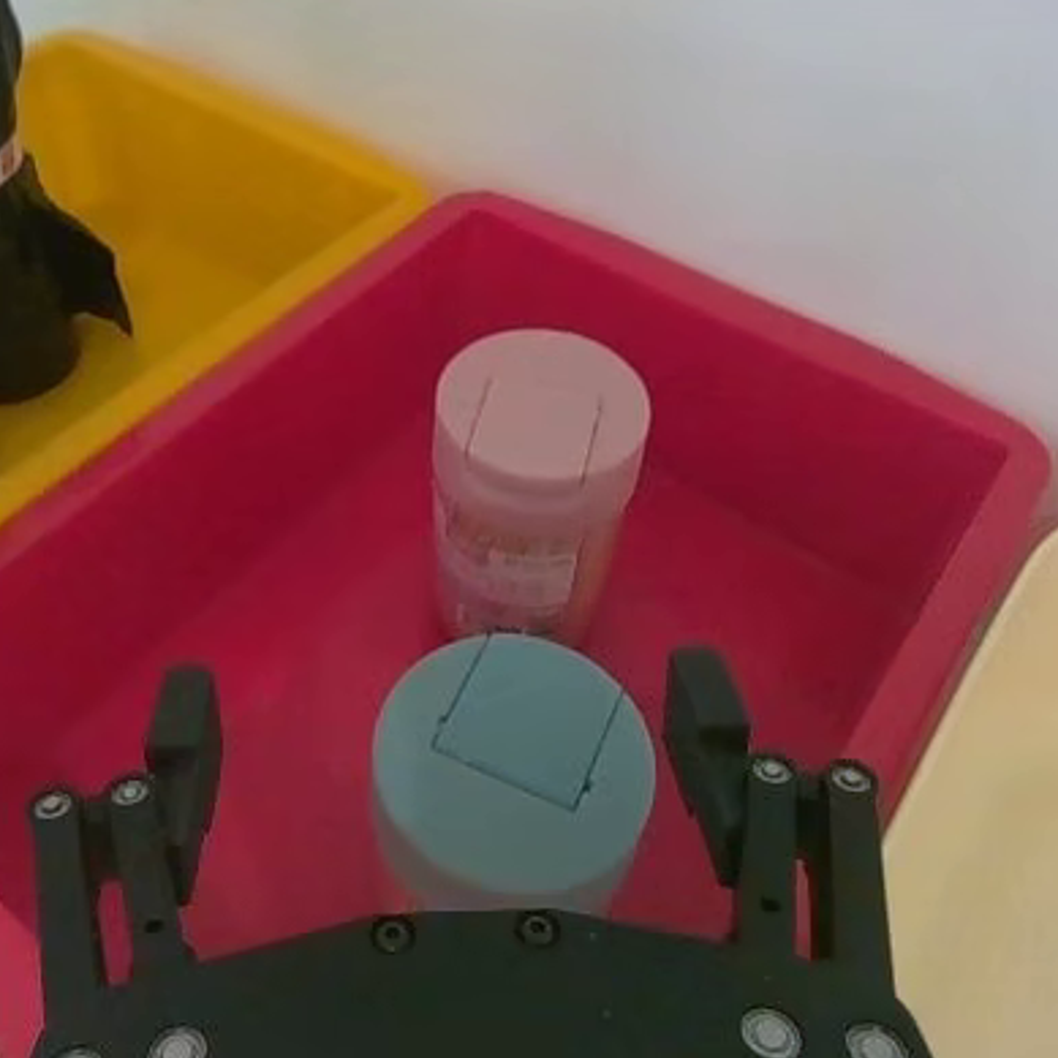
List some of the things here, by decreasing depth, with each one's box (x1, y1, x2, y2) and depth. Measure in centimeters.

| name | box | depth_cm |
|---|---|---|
| pink-lidded container | [432, 329, 650, 645] | 23.8 |
| blue-lidded container | [373, 634, 655, 914] | 18.2 |

